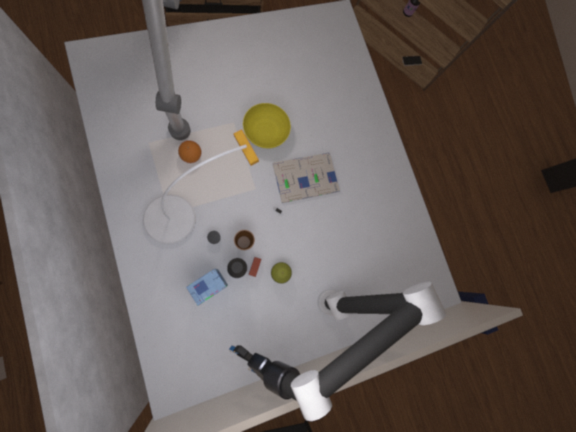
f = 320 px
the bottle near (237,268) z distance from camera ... 33 in
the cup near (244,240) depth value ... 43 in
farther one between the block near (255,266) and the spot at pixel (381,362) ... the block near (255,266)
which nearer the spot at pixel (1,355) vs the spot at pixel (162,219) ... the spot at pixel (162,219)
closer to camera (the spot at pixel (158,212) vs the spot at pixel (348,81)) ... the spot at pixel (158,212)
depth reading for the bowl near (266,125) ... 46 in
